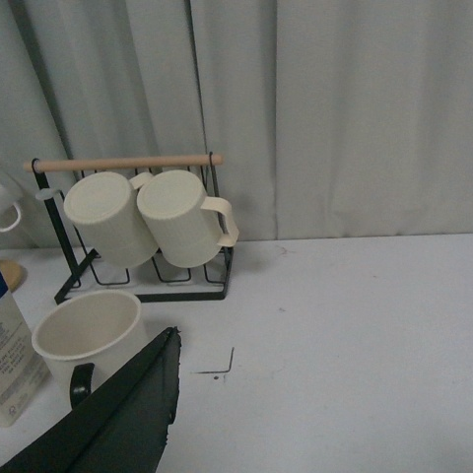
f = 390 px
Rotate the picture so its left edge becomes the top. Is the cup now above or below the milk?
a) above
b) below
b
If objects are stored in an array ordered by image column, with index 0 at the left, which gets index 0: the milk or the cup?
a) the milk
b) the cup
a
